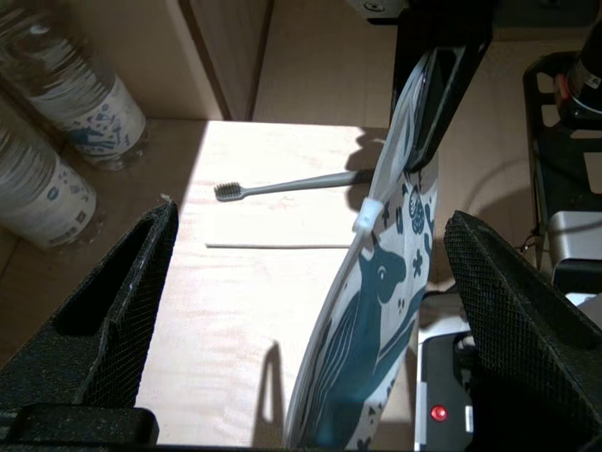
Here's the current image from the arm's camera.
<question>I want to know how far the spot at pixel (x=239, y=269) is from the camera. (in cm) Reply in plain English.</question>
<answer>Relative to the camera, the spot at pixel (x=239, y=269) sits at a depth of 33.3cm.</answer>
<question>is the spot at pixel (x=127, y=75) more distant from the lens than the spot at pixel (x=539, y=334)
Answer yes or no.</question>
<answer>Yes</answer>
<question>Let me know the depth of the spot at pixel (x=19, y=267). (in cm) Reply in plain English.</question>
<answer>The z-distance from the camera to the spot at pixel (x=19, y=267) is 35.4cm.</answer>
<question>depth from camera for the spot at pixel (x=359, y=184)
(in cm) Reply in plain English.</question>
<answer>From where the picture was taken, the spot at pixel (x=359, y=184) is about 35.7cm away.</answer>
<question>What's the z-distance of the spot at pixel (x=165, y=69) from the camera? (in cm) Reply in plain English.</question>
<answer>The spot at pixel (x=165, y=69) has a depth from the camera of 35.2cm.</answer>
